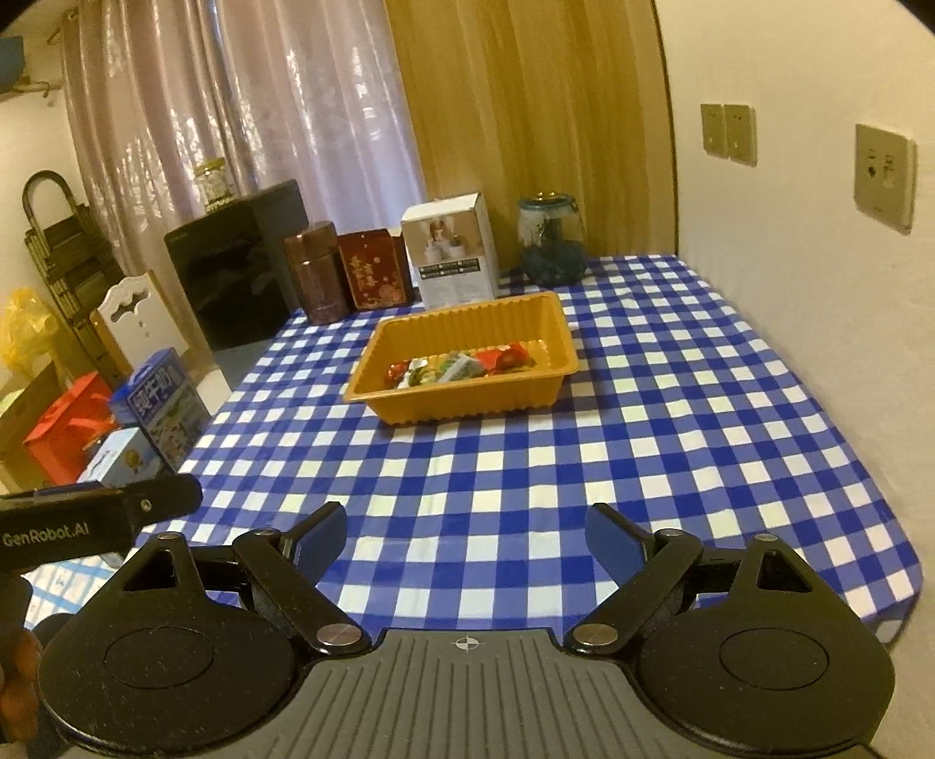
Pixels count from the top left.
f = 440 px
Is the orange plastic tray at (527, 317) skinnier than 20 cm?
No
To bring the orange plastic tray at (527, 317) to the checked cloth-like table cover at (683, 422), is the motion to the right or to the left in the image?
Right
